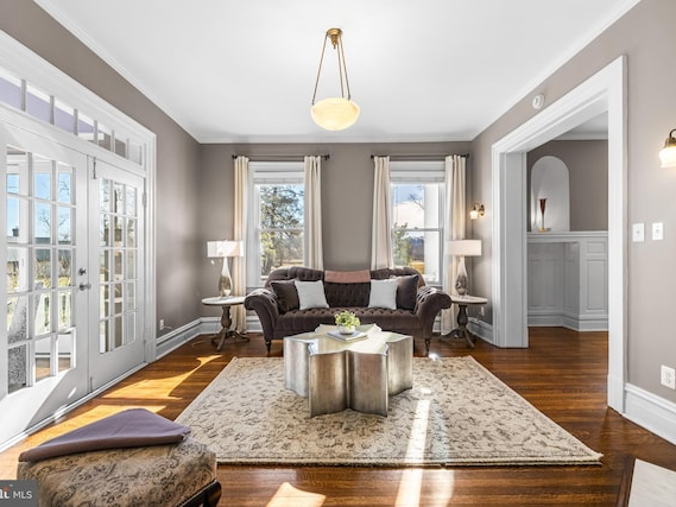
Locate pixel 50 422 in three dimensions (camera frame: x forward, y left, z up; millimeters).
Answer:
(2645, 2044, -1199)

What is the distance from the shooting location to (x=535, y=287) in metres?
5.95

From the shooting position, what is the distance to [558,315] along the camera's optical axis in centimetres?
596

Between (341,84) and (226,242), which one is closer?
(341,84)

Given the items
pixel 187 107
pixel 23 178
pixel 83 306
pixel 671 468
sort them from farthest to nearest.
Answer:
pixel 187 107
pixel 83 306
pixel 23 178
pixel 671 468

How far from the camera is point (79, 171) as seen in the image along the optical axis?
2997 mm

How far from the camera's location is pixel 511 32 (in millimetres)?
3063

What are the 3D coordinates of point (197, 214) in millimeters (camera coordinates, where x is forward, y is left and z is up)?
(5643, 2120, 592)

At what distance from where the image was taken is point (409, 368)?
123 inches

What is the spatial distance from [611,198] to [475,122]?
8.72ft

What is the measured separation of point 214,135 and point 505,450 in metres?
5.27

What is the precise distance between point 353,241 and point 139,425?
4.39 meters

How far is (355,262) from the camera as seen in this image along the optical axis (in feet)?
18.7

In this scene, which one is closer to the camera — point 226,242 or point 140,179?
point 140,179

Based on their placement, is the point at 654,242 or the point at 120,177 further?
the point at 120,177

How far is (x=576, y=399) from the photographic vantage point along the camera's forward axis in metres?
3.03

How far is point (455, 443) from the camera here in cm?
230

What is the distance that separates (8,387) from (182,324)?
2660 millimetres

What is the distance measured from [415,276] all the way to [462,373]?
1626mm

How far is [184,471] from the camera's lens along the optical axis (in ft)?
4.41

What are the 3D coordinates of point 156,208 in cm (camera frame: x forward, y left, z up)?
(428, 209, 52)

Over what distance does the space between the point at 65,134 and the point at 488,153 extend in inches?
186

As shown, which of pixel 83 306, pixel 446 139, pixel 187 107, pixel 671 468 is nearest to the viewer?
pixel 671 468
